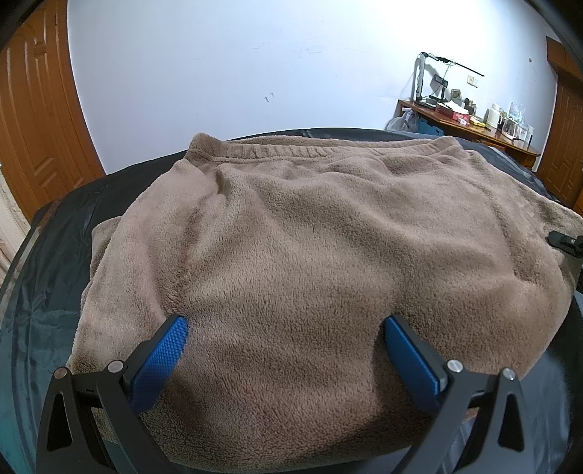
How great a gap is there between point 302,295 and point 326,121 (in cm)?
152.0

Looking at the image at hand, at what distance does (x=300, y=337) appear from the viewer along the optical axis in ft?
0.277

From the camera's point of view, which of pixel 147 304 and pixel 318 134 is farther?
pixel 318 134

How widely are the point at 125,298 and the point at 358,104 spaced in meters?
1.625

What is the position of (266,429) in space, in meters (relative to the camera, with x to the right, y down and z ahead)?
(-0.009, 0.072, 0.063)

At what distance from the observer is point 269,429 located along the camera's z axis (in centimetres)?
6.3

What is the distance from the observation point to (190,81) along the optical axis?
39.60 inches

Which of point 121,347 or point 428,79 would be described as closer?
point 121,347

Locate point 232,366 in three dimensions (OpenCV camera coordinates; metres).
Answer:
(-0.023, 0.052, 0.079)

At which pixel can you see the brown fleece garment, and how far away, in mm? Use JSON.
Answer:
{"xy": [326, 264], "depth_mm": 105}

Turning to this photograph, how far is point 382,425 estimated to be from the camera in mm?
61

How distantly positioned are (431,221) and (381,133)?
0.264m

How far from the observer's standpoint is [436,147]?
223 mm

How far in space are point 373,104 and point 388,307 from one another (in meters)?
1.645

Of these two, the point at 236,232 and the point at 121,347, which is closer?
the point at 121,347

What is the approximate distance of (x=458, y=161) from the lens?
0.188 m

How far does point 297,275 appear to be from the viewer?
4.00 inches

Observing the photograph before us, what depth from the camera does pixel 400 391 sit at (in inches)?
2.69
